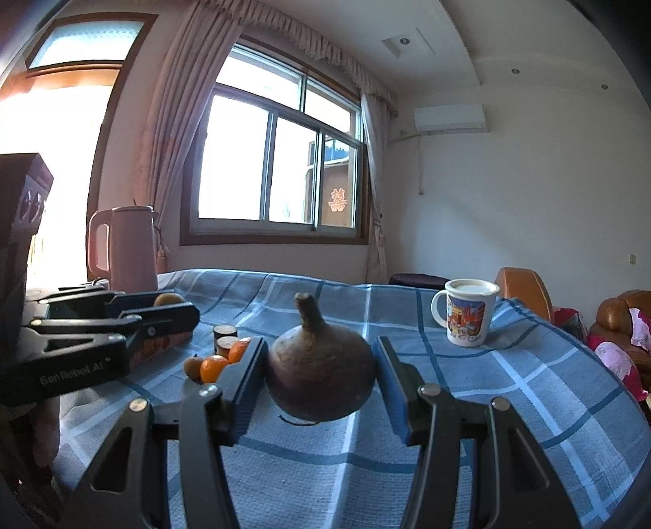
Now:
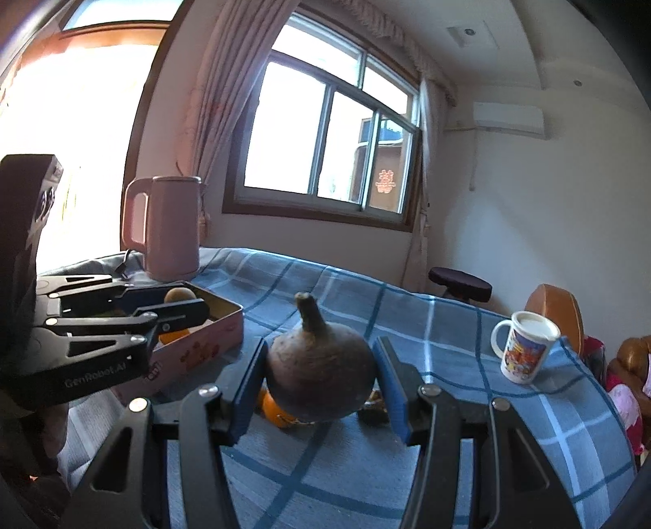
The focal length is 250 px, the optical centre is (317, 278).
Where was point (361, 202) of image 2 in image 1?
[313, 221]
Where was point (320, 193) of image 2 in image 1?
[273, 218]
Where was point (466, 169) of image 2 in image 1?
[413, 175]
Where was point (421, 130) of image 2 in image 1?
[365, 145]
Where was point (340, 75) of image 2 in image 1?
[282, 100]
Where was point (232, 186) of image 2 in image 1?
[187, 219]
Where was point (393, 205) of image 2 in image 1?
[346, 221]
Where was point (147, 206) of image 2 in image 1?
[109, 236]
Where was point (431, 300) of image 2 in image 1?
[369, 287]
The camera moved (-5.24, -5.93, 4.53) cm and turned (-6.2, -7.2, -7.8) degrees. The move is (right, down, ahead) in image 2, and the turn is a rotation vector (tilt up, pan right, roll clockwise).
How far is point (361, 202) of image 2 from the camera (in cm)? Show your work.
Match in image 1: (313, 221)
Lens distortion: small
Without the rotation = (313, 221) rotated by (6.2, 7.2, 7.8) degrees = (355, 193)
Shift in y = 193 - 202 = -9 px, too small to triangulate
Estimated depth ≈ 195.7 cm
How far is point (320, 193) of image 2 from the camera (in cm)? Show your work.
Match in image 1: (273, 218)
Lens distortion: small
Without the rotation = (273, 218) rotated by (6.2, 7.2, 7.8) degrees = (314, 186)
Shift in y = 186 - 193 = -7 px, too small to triangulate
Estimated depth ≈ 171.8 cm
